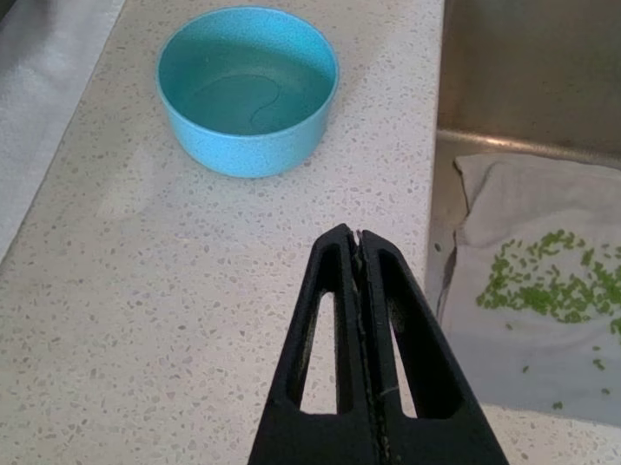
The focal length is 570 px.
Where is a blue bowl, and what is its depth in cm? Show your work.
Location: (248, 68)
Edges: (159, 91), (334, 91)
Size in the image = 334 - 159 = 175 px
Physical size ~ 11.2 cm
Distance from the camera = focal length * physical size / size in the image = 570 * 11.2 / 175 = 36.5 cm
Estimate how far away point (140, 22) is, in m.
0.436
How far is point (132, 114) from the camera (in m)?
0.394
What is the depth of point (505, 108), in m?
0.633
